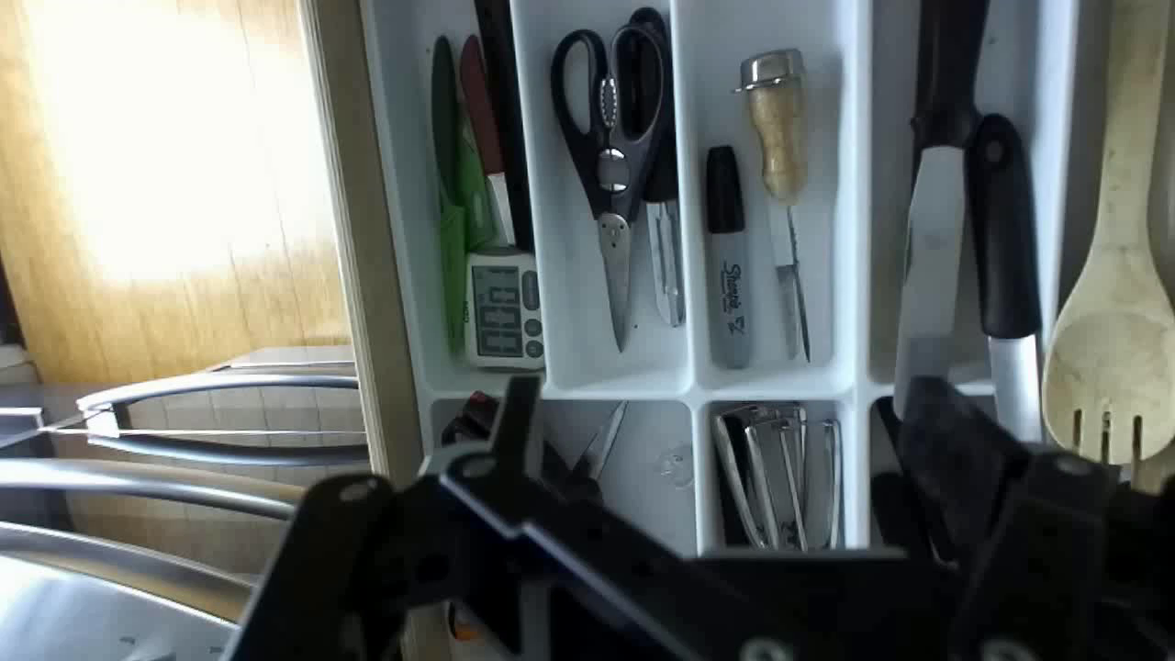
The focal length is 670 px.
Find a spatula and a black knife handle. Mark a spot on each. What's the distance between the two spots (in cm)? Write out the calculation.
Spatula: at (1107, 391), depth: about 34.7 cm
Black knife handle: at (997, 166), depth: about 36.1 cm
Difference across the image: about 12.9 cm
Depth difference = 36.1 - 34.7 = 1.4 cm
Straight-line distance = sqrt(difference across the image^2 + depth difference^2) = sqrt(12.9^2 + 1.4^2) = 13.0 cm
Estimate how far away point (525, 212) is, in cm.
43.9
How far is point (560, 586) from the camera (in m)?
0.090
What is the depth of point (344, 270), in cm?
41.2
